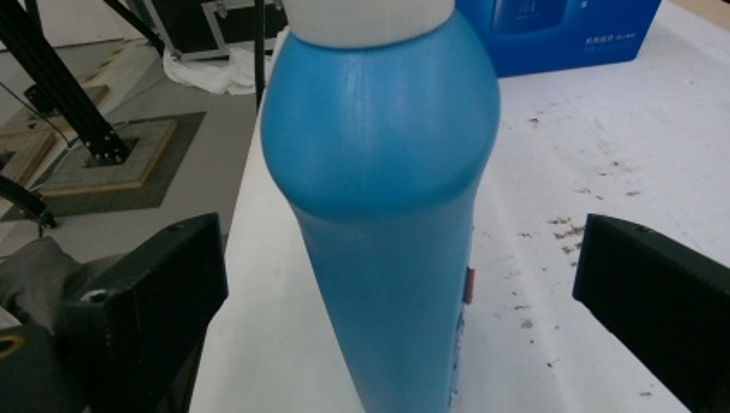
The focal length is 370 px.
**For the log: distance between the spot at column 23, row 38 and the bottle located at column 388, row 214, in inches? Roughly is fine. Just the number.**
62

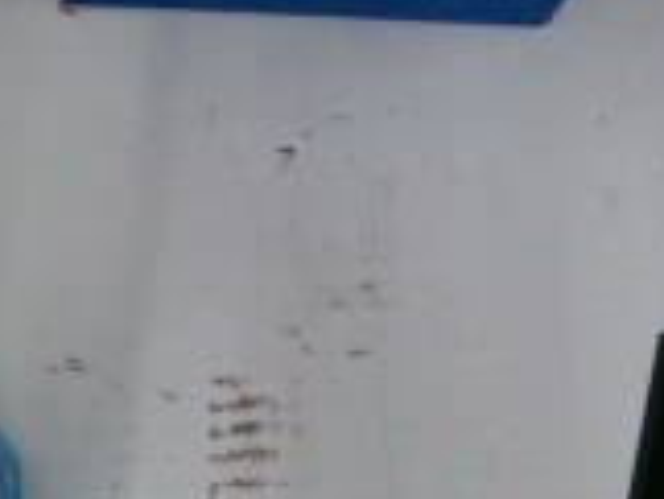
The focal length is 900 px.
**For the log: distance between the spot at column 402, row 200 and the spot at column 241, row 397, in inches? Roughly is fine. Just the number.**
5

